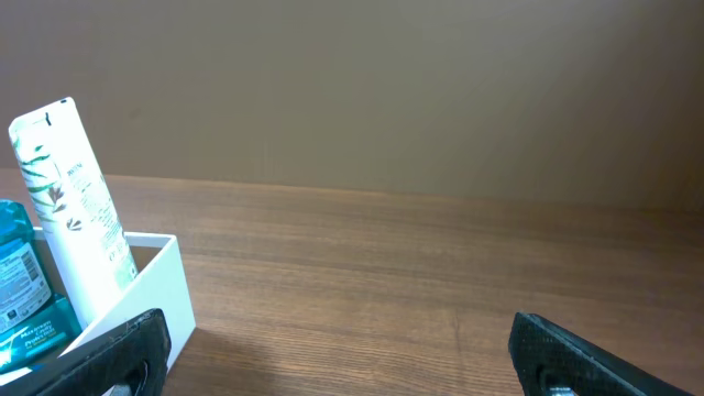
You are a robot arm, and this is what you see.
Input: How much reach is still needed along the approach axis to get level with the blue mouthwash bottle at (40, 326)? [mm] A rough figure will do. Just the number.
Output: 143
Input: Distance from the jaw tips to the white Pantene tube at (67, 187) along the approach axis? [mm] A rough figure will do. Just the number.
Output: 132
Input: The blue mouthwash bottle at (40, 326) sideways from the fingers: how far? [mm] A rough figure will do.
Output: left: 250
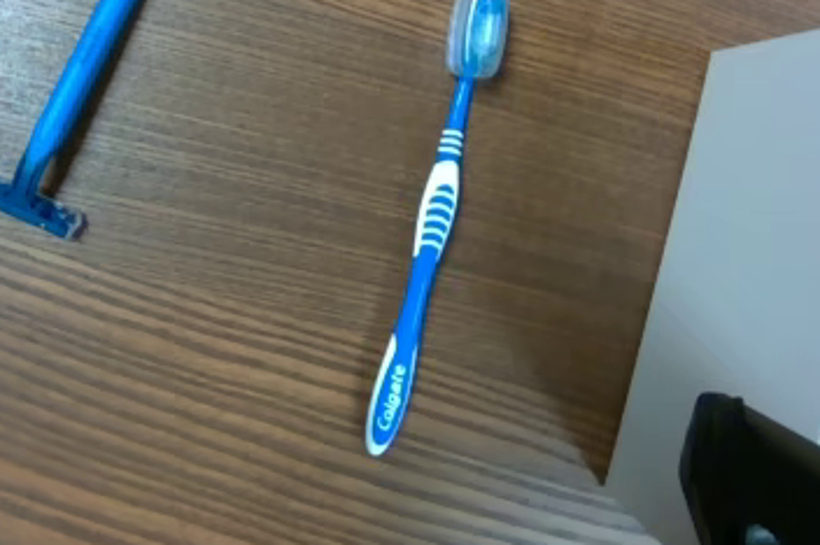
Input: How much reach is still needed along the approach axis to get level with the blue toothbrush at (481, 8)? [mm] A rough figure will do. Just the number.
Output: 203
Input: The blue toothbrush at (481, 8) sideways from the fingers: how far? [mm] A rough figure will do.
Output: right: 58
